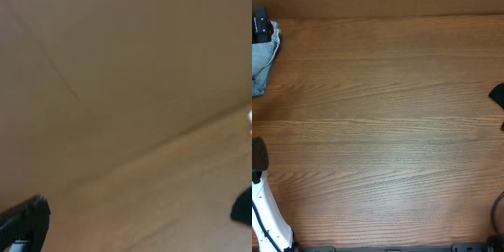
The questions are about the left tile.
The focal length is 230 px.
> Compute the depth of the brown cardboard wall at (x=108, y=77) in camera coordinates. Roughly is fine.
57 centimeters
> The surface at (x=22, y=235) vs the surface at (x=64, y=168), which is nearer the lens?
the surface at (x=22, y=235)
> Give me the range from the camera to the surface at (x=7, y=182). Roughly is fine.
72 centimeters
